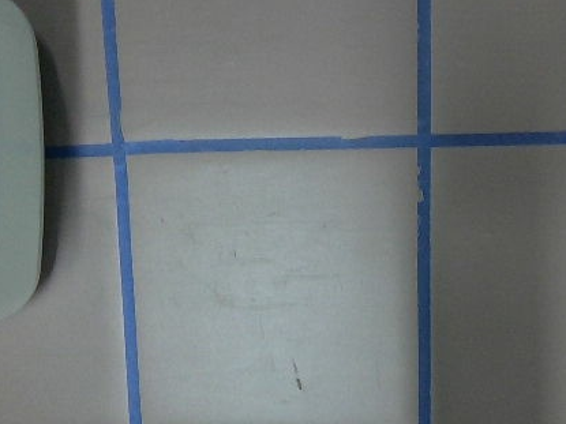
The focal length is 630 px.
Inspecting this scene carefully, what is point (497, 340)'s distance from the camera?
1.608 ft

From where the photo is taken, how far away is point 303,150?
49.6cm

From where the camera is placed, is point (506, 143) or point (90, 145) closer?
point (506, 143)

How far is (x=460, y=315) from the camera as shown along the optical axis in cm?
49.2

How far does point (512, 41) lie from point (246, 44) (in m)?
0.202

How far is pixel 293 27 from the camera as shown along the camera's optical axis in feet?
1.598

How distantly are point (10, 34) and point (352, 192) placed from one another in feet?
0.886

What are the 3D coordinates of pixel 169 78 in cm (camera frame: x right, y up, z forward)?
(-8.7, 10.3, 50.5)

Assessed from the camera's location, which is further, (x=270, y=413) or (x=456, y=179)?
(x=270, y=413)

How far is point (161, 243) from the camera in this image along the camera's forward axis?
20.47 inches

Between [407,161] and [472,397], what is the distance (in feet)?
0.652

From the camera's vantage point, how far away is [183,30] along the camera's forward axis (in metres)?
0.499

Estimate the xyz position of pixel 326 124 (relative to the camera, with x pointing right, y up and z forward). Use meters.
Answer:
(0.034, 0.068, 0.491)

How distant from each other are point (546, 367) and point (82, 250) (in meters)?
0.386

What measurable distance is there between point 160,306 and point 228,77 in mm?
192

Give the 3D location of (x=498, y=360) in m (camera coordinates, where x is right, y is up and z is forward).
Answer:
(0.173, -0.119, 0.491)

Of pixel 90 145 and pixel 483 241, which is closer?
pixel 483 241

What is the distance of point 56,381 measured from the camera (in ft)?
1.787

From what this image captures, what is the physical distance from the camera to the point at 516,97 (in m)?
0.469

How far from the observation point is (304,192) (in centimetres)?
49.9

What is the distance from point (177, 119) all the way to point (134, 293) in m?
0.146
